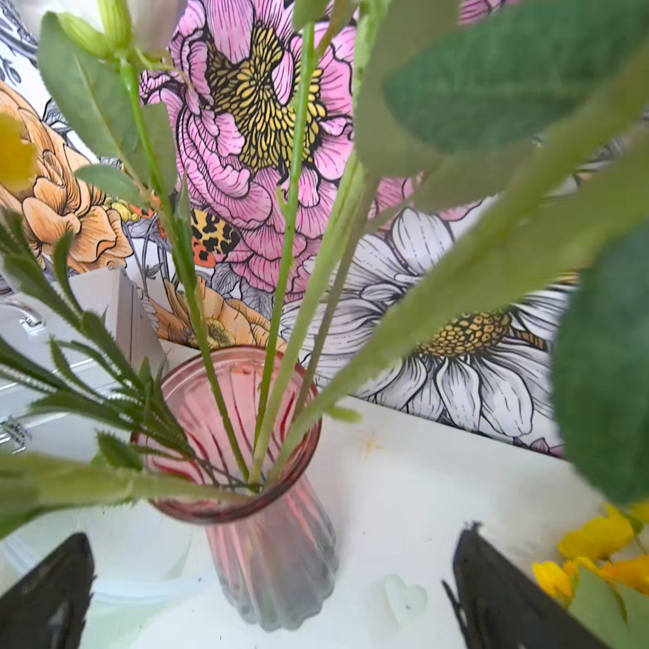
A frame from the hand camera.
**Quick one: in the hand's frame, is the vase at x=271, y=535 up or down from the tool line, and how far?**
10.4 centimetres down

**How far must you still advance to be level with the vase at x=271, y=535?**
~8.1 centimetres

